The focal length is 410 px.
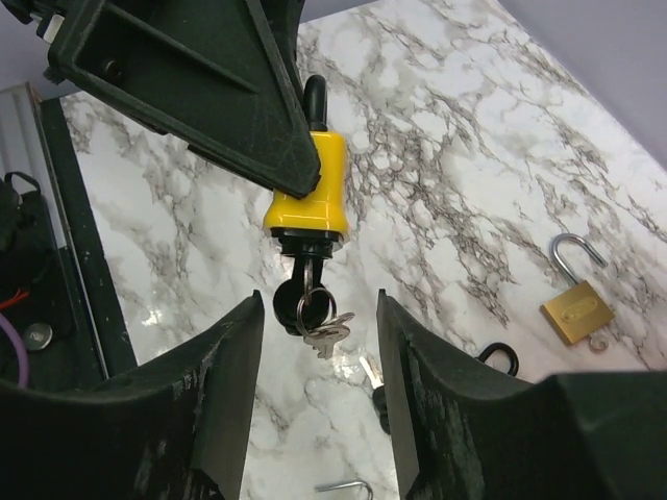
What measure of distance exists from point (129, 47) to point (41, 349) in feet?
1.383

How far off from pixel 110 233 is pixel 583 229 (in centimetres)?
58.0

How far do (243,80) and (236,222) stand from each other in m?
0.383

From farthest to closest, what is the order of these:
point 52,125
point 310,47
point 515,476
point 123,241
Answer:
point 310,47 > point 52,125 > point 123,241 > point 515,476

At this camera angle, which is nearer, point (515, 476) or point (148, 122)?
point (515, 476)

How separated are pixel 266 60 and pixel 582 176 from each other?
546 millimetres

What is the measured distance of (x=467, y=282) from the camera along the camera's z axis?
1.558 feet

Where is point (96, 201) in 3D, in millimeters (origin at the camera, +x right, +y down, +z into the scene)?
(-298, -63, 504)

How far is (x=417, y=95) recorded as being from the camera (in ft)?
1.945

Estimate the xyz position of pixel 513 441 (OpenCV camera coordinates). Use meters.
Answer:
(0.019, 0.020, 0.043)

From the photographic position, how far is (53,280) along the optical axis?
455 mm

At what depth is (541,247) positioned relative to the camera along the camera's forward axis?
0.497m

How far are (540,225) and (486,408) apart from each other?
1.732 ft

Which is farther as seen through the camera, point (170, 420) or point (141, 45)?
point (141, 45)

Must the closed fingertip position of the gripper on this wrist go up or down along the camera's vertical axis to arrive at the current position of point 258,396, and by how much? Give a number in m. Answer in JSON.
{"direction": "down", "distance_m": 0.127}

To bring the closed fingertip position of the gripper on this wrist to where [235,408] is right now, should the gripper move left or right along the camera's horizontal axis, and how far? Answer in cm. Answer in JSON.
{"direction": "left", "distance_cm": 2.0}

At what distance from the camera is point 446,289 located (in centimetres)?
47.1

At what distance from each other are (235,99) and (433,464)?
0.114m

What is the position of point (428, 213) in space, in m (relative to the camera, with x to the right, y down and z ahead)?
(0.116, -0.049, 0.512)

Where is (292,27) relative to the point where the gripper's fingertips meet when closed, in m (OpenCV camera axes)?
(-0.014, -0.125, 0.041)

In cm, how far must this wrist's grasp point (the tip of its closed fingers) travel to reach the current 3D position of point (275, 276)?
32.8

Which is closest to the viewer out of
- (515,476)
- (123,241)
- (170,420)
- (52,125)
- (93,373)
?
(515,476)

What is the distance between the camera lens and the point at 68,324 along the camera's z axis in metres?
0.436

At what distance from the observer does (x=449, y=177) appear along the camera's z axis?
53.5cm

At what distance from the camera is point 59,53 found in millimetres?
118

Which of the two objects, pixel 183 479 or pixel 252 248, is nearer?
pixel 183 479

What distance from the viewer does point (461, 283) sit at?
1.555ft
